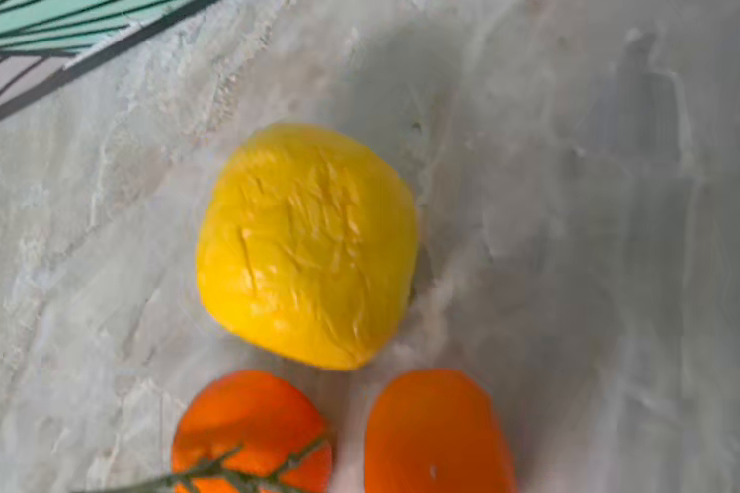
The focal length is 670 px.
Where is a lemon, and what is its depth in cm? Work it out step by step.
Position in the image: (310, 226)
Edge pixels: (275, 352), (347, 137)
Size in the image = sqrt((347 - 275)**2 + (352 - 137)**2) = 227 px
True size ~ 4.8 cm
Depth = focal length * true size / size in the image = 670 * 4.8 / 227 = 14.2 cm
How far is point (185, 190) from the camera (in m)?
0.23
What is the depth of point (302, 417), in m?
0.17
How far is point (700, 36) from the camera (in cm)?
15.9
